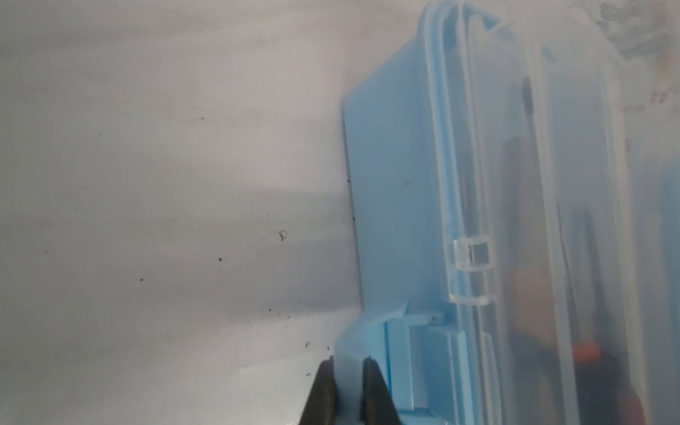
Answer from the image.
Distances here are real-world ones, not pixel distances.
Straight-line distance, the spot at (x=362, y=143) to the spot at (x=364, y=64): 6 centimetres.
The z-distance from the camera to the spot at (x=7, y=137) is 10 centimetres.
Measured in 3D, the distance from the spot at (x=7, y=137) to the spot at (x=352, y=259) is 14 centimetres.
Along the camera's viewing axis, the spot at (x=461, y=57) is 10 centimetres out.
The extra depth of the spot at (x=362, y=143) over the spot at (x=173, y=340) is 3 centimetres.
The depth of the spot at (x=364, y=64) is 17 centimetres.
From where the picture was taken, the spot at (x=352, y=259) is about 16 centimetres away.
